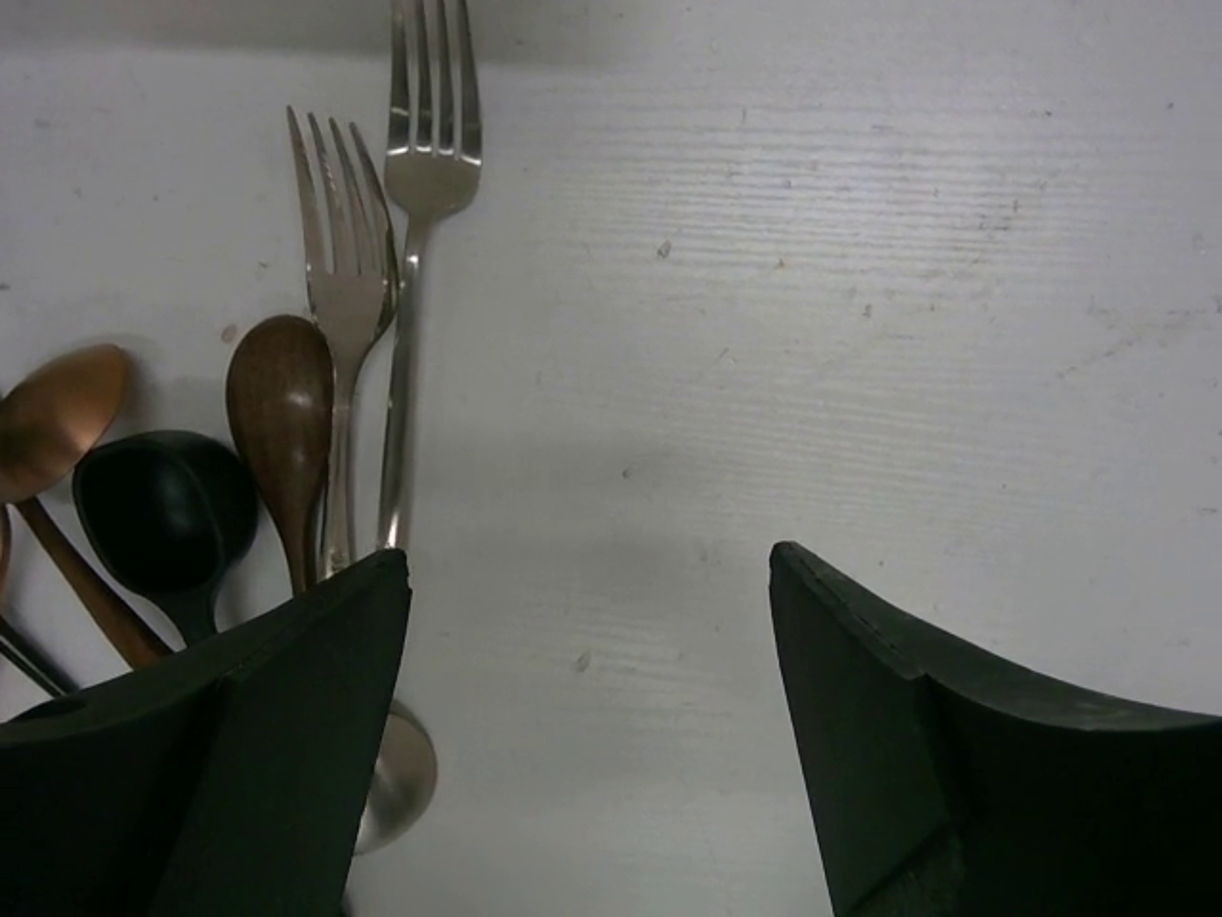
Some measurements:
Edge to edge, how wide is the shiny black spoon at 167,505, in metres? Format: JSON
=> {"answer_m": 0.045}
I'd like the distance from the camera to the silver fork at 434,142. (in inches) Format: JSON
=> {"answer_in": 8.1}
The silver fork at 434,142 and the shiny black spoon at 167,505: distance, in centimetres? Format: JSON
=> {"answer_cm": 12.1}
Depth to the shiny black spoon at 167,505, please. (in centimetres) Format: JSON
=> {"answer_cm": 20.0}
